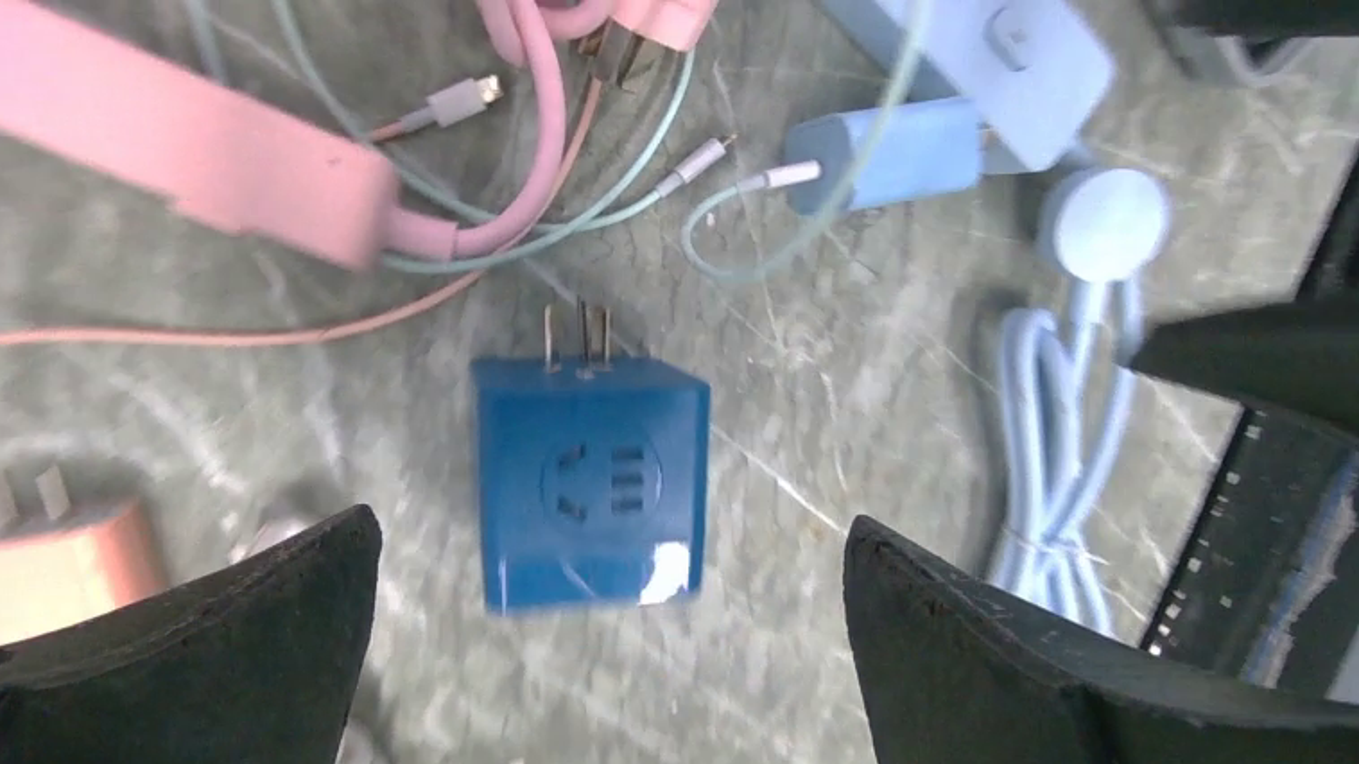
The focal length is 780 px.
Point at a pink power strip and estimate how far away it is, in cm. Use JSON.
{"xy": [4, 63], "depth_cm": 15.8}
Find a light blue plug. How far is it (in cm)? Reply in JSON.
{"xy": [927, 162], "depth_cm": 21.8}
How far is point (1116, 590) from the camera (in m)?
0.330
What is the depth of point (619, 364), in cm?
22.9
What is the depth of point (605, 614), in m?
0.270
